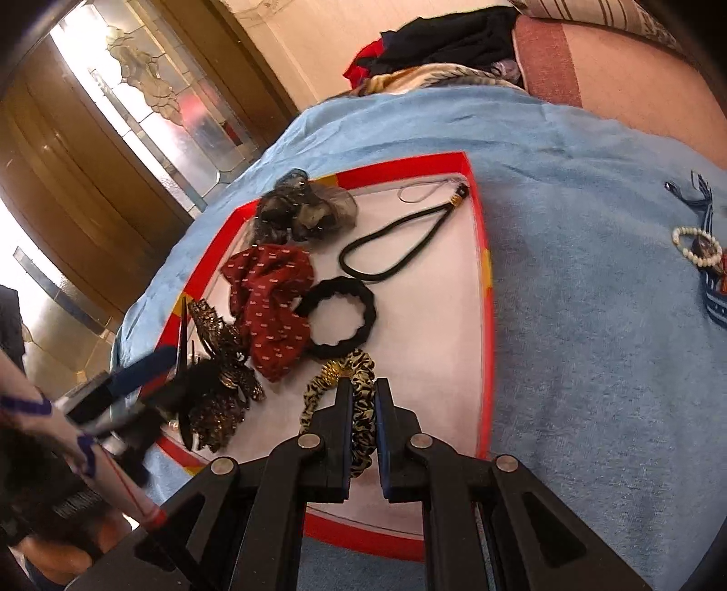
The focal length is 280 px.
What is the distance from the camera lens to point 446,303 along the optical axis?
149 mm

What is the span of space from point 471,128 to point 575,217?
0.679ft

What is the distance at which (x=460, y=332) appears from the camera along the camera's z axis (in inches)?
5.39

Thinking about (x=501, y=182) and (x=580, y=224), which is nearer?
(x=580, y=224)

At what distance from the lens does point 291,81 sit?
78.9cm

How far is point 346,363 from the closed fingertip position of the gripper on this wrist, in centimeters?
1.7

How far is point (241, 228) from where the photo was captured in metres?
0.305

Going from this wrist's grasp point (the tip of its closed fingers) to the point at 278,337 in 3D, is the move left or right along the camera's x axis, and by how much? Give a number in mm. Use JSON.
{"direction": "left", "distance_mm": 42}

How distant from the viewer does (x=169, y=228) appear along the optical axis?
70.2 centimetres

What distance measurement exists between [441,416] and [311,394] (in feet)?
0.224

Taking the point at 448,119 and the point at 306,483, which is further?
the point at 448,119

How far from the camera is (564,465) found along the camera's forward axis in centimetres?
8.4

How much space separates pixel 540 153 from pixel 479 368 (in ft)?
0.743

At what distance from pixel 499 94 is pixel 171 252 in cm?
67.0

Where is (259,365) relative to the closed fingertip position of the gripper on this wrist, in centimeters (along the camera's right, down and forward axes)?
(-5.3, -1.0, 0.9)

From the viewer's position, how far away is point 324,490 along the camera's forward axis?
64mm

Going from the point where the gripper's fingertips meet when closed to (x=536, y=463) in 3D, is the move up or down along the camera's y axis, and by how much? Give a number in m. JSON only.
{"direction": "down", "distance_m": 0.029}

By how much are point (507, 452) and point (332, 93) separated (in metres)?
1.183

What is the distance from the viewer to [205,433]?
0.135m

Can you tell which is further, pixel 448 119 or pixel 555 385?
pixel 448 119

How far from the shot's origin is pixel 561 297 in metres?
0.124

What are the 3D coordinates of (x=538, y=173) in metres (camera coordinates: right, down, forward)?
(0.152, -0.119, 0.179)

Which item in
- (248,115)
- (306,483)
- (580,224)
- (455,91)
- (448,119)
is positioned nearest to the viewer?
(306,483)

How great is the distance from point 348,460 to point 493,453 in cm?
7.1

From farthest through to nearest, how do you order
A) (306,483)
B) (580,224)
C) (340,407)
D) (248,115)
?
(248,115) → (580,224) → (340,407) → (306,483)

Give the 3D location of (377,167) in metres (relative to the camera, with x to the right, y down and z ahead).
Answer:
(0.017, -0.132, 0.226)

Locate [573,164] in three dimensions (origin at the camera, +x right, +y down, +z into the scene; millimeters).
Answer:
(198, -137, 171)
